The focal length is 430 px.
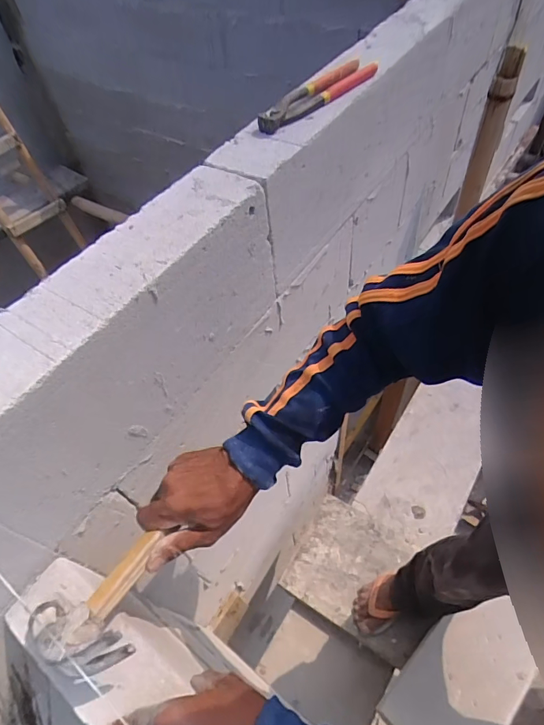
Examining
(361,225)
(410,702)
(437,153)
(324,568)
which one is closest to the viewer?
(361,225)

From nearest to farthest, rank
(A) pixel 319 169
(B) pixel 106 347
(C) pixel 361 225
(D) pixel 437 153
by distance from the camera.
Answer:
1. (B) pixel 106 347
2. (A) pixel 319 169
3. (C) pixel 361 225
4. (D) pixel 437 153

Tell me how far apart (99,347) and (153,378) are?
9.9 cm

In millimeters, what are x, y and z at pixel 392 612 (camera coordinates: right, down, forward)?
(324, 674, 1145)

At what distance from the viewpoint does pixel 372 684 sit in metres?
1.13

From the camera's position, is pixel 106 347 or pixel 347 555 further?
pixel 347 555

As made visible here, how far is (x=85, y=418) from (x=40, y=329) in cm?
9.5

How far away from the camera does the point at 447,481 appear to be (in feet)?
4.85

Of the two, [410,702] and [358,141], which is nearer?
[358,141]

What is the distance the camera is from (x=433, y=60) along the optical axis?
81.1 cm

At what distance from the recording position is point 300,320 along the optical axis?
2.537 ft

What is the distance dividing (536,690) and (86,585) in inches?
47.85

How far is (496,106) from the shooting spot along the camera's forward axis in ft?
3.20

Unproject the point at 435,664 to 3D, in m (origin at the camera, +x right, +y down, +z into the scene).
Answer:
(0.369, 0.682, 0.962)

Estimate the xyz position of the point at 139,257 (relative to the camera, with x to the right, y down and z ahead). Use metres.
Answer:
(-0.133, -0.105, 0.428)

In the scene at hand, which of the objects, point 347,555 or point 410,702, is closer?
point 410,702

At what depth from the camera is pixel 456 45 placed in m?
0.89

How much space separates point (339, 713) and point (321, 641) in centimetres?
16.0

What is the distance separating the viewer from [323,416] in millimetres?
451

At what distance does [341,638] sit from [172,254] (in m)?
1.22

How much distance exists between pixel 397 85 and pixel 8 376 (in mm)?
736

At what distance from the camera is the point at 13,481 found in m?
0.38

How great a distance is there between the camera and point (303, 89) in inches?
23.56
